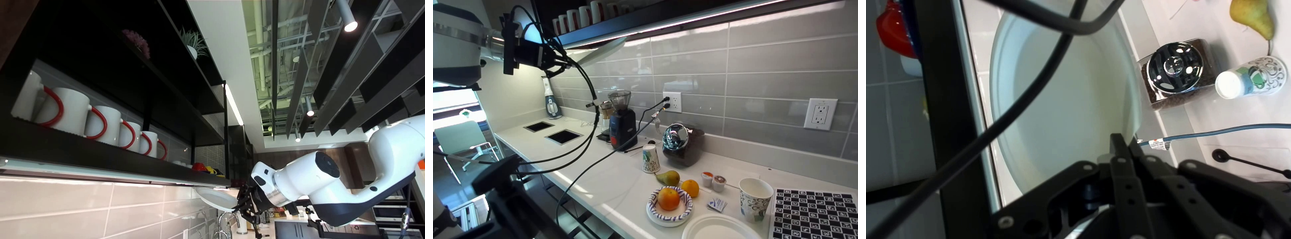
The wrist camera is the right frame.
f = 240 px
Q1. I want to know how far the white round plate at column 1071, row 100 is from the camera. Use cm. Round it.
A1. 21 centimetres

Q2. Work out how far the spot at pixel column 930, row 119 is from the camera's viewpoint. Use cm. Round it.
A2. 30 centimetres

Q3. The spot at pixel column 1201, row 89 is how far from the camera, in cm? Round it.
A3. 66 centimetres

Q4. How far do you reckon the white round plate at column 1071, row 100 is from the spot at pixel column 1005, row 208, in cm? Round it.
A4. 13 centimetres

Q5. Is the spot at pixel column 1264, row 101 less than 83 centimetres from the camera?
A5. Yes

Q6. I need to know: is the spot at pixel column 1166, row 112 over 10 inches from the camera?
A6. Yes

